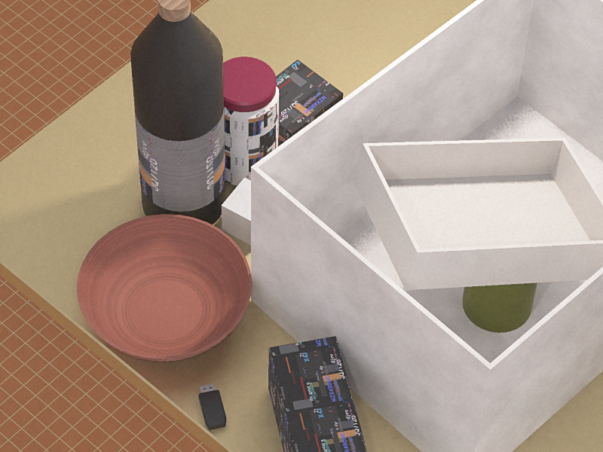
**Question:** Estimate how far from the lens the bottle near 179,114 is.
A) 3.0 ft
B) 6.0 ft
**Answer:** B

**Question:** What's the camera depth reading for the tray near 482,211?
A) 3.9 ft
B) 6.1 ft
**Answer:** B

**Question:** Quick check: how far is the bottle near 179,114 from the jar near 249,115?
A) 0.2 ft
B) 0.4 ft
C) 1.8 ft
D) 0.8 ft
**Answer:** B

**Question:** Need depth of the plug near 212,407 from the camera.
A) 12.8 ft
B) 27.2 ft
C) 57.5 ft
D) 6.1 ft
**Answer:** D

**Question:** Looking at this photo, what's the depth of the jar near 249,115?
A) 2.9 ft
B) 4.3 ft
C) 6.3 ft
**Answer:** C

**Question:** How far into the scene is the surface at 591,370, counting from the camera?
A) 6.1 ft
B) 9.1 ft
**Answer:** A

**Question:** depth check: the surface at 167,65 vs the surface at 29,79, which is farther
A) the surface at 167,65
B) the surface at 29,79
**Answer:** B

